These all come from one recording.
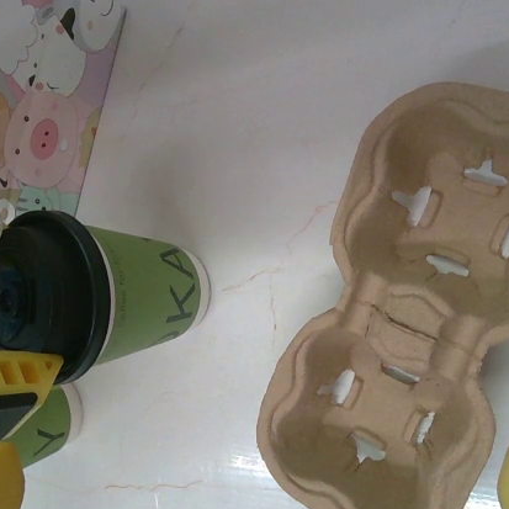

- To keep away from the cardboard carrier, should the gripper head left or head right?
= left
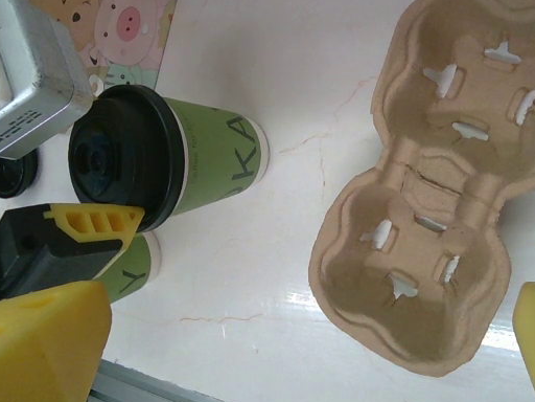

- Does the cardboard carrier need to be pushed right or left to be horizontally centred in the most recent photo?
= left
